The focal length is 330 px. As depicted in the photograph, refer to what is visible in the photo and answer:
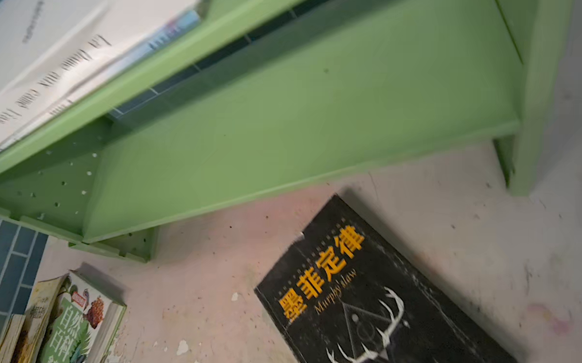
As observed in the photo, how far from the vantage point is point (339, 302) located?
1.124ft

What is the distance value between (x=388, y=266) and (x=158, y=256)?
0.36 metres

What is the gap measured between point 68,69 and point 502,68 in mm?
286

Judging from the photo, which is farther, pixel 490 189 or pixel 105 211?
pixel 105 211

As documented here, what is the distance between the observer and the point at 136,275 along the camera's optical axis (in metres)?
0.52

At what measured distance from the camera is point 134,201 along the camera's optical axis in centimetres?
39.0

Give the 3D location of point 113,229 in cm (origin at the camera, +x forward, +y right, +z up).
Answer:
(39.0, -22.5, -5.8)

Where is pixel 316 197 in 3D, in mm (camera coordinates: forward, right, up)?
(425, 29, -21)

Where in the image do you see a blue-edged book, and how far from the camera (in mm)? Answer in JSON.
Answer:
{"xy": [168, 32], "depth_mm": 172}

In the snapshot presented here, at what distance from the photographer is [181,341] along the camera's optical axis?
1.407 ft

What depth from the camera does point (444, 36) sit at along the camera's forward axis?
0.28 m

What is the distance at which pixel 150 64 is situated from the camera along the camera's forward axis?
17.9cm

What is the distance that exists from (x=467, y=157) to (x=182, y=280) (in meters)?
0.39

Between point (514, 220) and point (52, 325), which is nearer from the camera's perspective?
point (514, 220)

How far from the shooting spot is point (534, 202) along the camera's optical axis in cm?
31.9

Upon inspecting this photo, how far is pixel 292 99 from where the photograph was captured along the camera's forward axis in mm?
331

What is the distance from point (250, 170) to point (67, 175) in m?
0.29

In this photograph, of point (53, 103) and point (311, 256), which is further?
point (311, 256)
